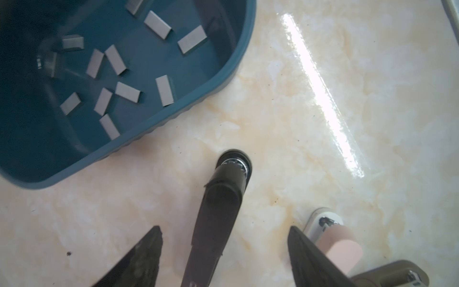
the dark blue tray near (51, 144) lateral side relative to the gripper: left
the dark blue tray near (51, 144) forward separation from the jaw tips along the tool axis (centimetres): 9.3
